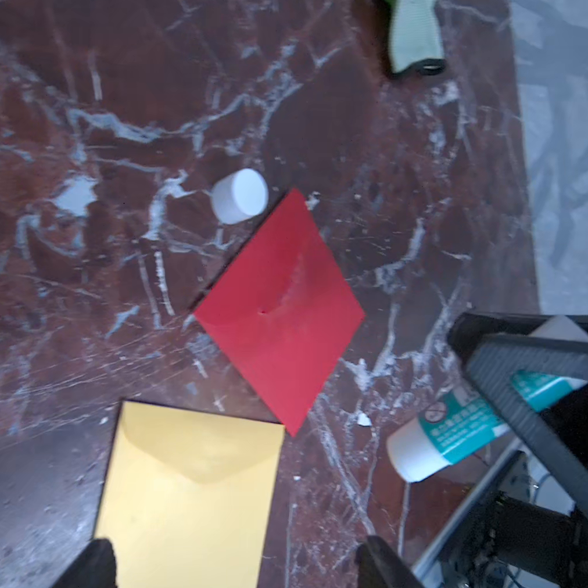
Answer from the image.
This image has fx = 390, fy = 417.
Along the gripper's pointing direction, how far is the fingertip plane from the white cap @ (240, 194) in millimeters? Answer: Around 156 millimeters
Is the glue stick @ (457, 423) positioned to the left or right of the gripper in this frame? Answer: Right
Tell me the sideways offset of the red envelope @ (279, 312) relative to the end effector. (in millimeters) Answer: Right: 28 millimeters
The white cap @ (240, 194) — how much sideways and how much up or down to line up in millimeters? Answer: Right: 2 millimeters, then up: 57 millimeters
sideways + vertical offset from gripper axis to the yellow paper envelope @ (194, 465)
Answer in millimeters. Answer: Left: 23 millimeters, then down: 69 millimeters
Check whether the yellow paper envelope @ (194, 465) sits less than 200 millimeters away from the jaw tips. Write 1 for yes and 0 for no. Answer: 1
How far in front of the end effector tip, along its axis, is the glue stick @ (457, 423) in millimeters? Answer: Around 62 millimeters
